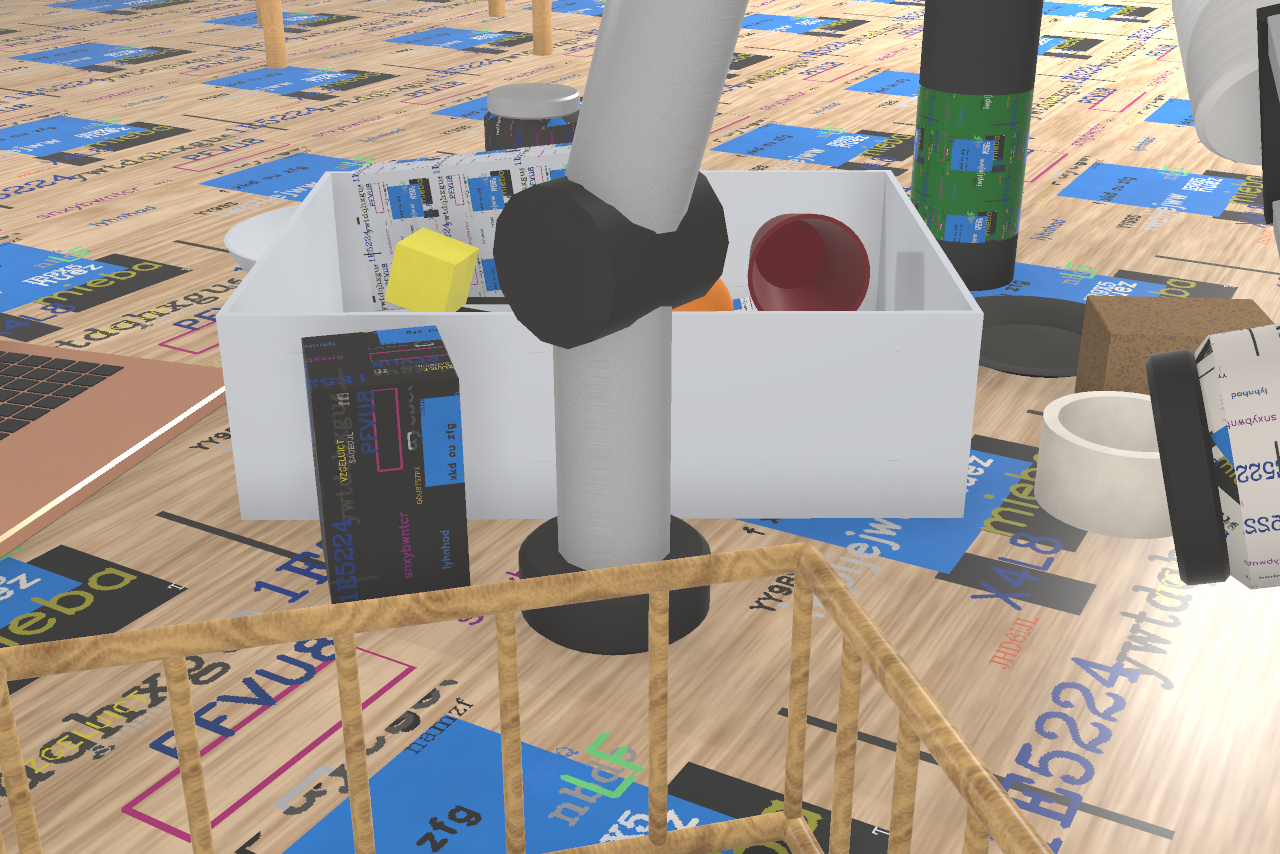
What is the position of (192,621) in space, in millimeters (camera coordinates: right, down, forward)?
(-218, 95, 714)

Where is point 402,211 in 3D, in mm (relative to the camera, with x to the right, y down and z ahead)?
(-155, -141, 957)

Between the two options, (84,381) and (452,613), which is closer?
(452,613)

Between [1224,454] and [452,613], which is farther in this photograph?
[452,613]

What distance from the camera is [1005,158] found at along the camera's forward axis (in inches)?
44.31

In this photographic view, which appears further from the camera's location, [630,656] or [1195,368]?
[630,656]

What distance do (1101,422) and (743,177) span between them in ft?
1.043

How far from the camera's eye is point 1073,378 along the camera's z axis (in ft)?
3.274

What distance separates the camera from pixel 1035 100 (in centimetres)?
183.8

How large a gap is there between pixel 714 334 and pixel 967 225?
44.8 centimetres

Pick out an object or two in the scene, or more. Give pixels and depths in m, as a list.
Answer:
- jar (1222, 454): 0.433 m
- cup (807, 265): 0.994 m

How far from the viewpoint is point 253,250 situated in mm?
1176

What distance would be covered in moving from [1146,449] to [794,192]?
0.318 m

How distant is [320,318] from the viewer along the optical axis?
0.762 meters

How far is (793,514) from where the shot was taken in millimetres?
811

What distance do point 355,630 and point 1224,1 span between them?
37.1cm

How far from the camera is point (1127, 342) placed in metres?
0.862

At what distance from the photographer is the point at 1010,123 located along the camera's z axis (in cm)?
111.5
